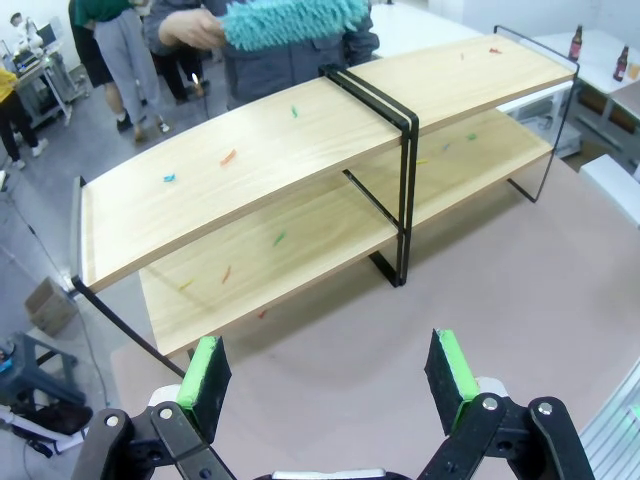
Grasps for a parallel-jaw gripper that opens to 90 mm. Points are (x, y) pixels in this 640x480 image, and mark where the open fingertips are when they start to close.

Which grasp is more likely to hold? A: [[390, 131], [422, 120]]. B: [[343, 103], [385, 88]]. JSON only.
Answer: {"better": "B", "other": "off_balance"}

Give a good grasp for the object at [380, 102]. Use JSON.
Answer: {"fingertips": [[349, 108], [395, 94]]}

